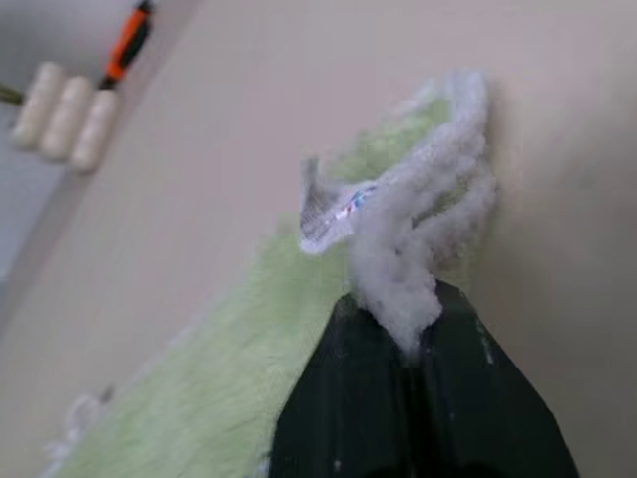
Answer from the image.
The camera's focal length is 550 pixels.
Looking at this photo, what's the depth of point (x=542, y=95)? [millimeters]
119

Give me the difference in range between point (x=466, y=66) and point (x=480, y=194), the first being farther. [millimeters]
28

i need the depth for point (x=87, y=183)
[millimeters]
568

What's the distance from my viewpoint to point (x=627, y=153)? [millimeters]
100

